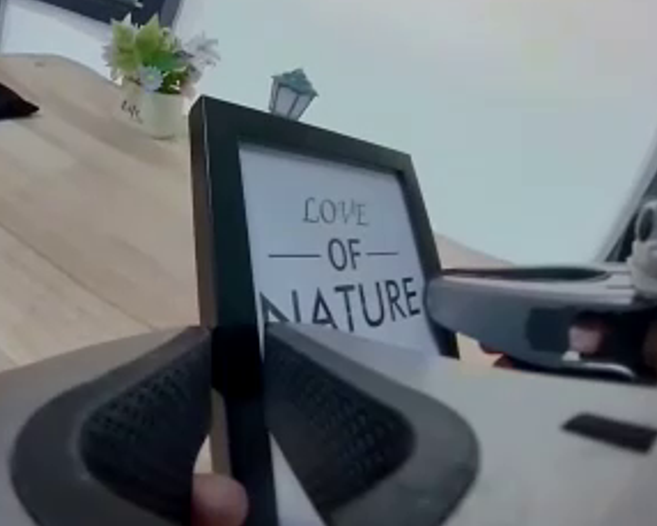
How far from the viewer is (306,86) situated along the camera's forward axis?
49.1cm

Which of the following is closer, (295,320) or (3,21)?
(295,320)

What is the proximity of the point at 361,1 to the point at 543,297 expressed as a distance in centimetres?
94.6

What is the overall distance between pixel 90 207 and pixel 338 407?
329 millimetres

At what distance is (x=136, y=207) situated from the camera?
33.8 cm

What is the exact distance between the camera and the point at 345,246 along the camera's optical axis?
6.06 inches

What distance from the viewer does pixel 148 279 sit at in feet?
0.911

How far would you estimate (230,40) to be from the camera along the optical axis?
851mm

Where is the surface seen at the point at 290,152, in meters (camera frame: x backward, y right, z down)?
(-0.138, -0.015, -0.045)

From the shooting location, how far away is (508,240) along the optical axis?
1.089 m

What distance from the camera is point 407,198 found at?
0.187 metres

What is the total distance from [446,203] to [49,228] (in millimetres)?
1013

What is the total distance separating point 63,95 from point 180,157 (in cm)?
27.9

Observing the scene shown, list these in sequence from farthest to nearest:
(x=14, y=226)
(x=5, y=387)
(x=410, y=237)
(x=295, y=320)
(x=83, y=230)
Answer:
(x=83, y=230)
(x=14, y=226)
(x=410, y=237)
(x=295, y=320)
(x=5, y=387)

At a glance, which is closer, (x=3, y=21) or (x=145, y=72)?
(x=145, y=72)

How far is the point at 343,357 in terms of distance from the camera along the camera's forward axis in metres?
0.099

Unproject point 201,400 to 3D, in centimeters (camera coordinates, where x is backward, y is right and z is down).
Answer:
(-11.1, -3.9, 4.7)

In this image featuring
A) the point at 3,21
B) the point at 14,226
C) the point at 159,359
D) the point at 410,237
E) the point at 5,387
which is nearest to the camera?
the point at 5,387

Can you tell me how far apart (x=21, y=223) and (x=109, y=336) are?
0.465 ft

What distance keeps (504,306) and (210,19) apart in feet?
3.543

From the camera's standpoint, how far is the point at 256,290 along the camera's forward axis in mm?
125

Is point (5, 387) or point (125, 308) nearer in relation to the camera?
point (5, 387)

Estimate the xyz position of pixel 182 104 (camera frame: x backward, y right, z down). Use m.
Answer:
(-0.505, -0.243, -0.263)
